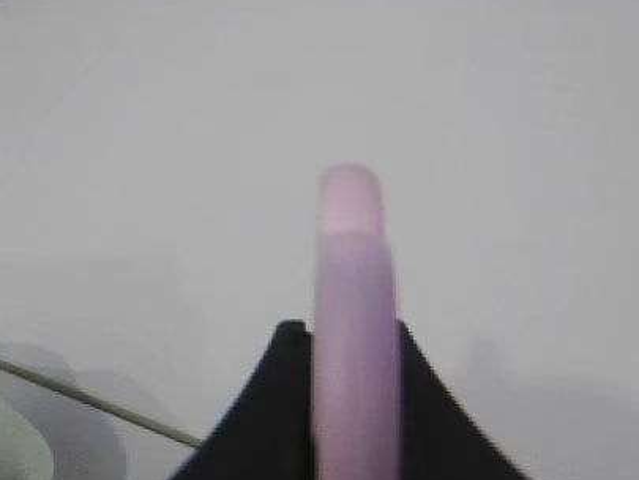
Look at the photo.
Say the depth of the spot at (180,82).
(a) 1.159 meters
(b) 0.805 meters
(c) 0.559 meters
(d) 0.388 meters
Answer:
(c)
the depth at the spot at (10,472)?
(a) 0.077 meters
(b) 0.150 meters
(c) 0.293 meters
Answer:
(c)
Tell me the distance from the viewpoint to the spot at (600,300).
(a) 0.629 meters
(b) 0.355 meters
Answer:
(b)
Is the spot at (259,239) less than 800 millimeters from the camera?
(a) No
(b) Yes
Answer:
(b)
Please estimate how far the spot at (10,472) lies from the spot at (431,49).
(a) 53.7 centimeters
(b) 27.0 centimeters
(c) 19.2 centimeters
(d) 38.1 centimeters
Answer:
(d)
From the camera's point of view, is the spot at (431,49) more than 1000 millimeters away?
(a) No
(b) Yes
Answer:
(a)
